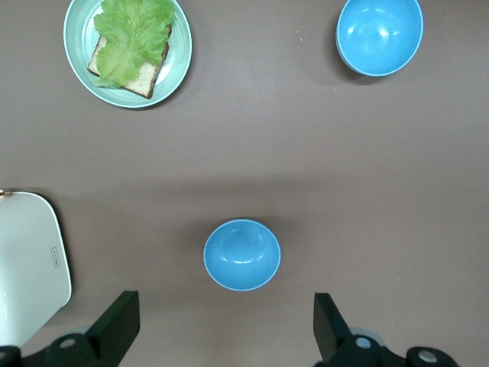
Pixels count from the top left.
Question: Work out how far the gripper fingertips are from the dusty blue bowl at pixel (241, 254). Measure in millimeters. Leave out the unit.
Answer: 402

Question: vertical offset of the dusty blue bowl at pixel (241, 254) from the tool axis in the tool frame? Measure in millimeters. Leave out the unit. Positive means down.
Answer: 101

